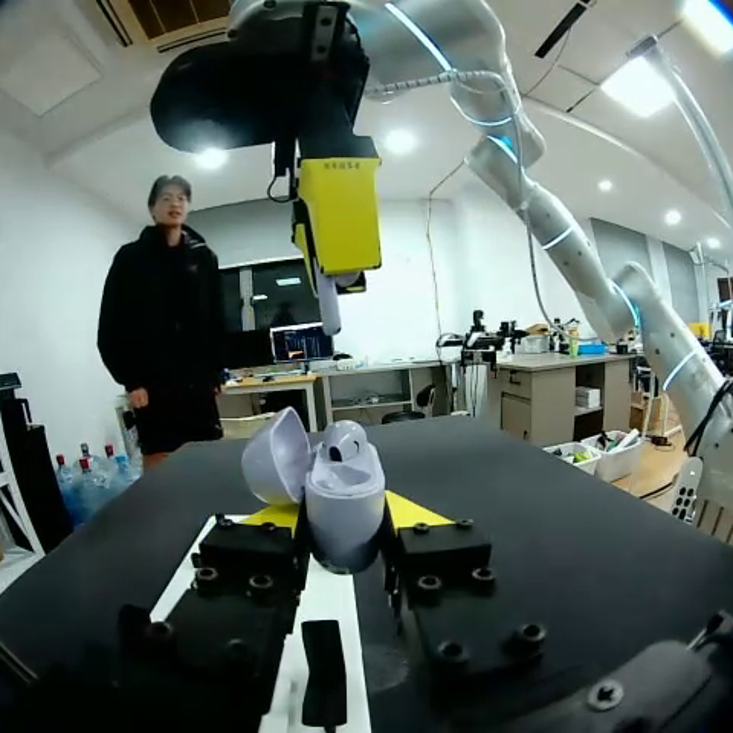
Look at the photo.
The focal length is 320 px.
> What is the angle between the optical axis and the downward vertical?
86°.
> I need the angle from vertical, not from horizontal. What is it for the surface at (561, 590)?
90°.
